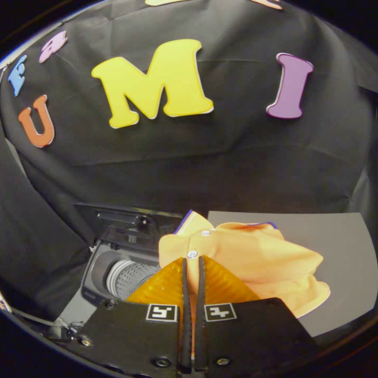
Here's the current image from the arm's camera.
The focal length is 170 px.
Need depth of the perforated metal drum at pixel (130, 278) from the camera.

about 51.3 cm

How far off is the washing machine at pixel (101, 273) from whoever took this picture?

about 49.5 cm

Which has the larger distance to the camera, the point at (219, 188) or the point at (72, 275)?

the point at (72, 275)

Check the photo: how much farther is the point at (68, 172) than the point at (155, 265)?

about 24.8 cm

Which object lies further away from the lens, the point at (154, 127) or the point at (109, 156)?

the point at (109, 156)

What depth does the camera see the point at (331, 196) at?

about 61.6 cm

